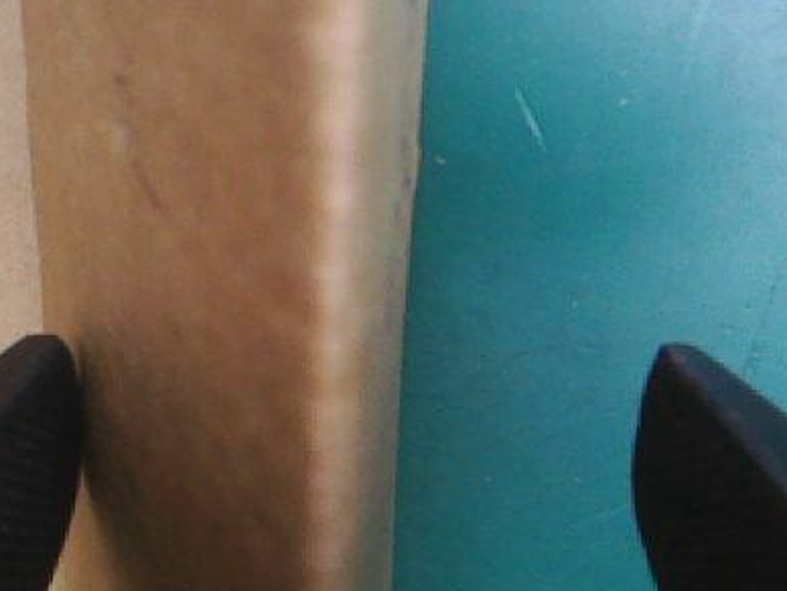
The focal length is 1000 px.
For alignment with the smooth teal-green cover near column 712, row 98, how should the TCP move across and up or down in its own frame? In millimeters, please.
Right by 54 mm; up by 26 mm
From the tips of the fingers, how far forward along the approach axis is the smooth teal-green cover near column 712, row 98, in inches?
1.7 in
